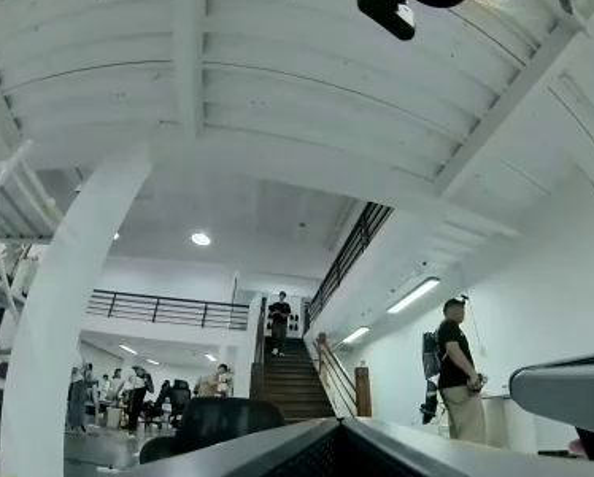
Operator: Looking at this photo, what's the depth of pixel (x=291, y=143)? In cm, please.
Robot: 193.1 cm.
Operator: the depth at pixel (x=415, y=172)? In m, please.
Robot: 1.902 m.
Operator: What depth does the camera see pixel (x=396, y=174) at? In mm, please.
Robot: 1989 mm.
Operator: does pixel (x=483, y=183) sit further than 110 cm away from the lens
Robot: Yep.
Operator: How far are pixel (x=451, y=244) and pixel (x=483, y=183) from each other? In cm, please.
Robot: 87.8 cm.
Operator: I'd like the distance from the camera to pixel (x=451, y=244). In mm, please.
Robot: 2442 mm.
